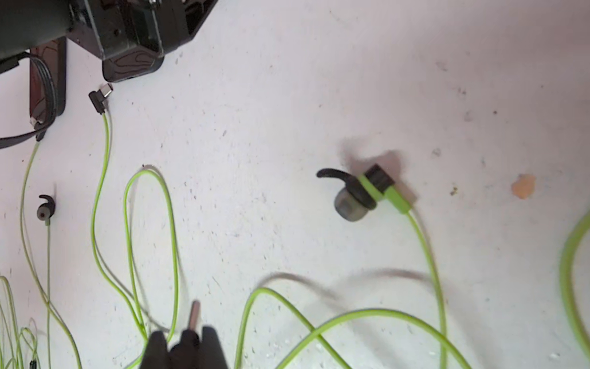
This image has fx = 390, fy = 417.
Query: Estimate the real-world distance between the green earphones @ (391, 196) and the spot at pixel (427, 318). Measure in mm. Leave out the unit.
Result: 44
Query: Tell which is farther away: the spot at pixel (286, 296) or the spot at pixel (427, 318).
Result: spot at pixel (286, 296)
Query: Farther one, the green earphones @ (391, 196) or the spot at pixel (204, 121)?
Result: spot at pixel (204, 121)
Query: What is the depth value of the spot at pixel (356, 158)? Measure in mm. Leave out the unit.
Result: 185
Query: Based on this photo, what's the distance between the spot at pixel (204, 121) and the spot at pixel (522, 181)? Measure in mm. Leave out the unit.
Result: 152
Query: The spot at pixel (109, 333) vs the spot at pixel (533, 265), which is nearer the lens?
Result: spot at pixel (533, 265)
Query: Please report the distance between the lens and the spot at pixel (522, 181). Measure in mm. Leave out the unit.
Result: 157
